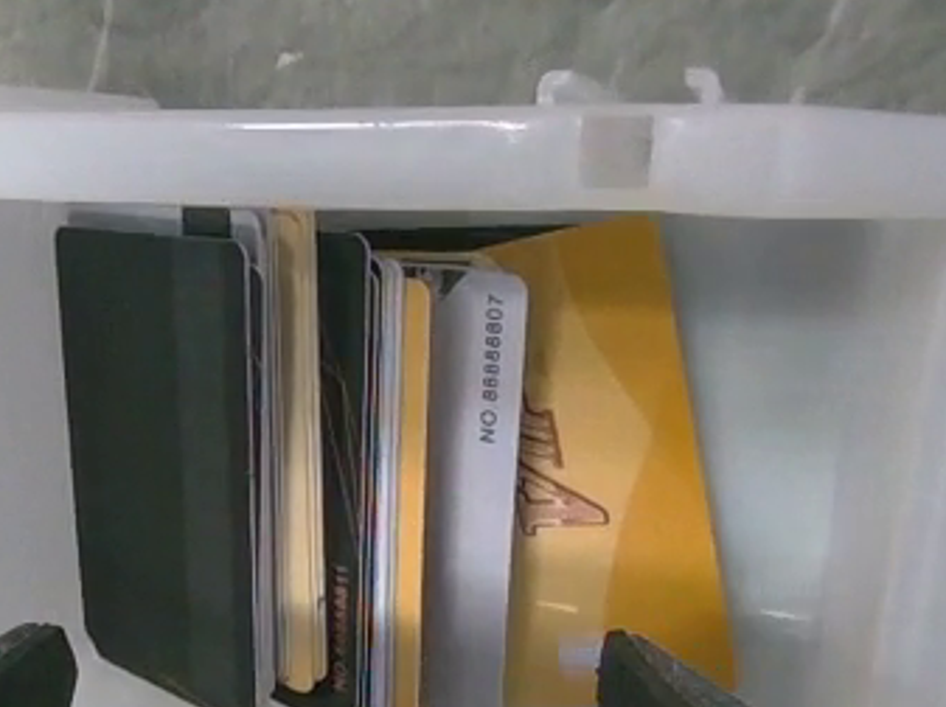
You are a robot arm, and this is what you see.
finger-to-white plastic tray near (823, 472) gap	8.7 cm.
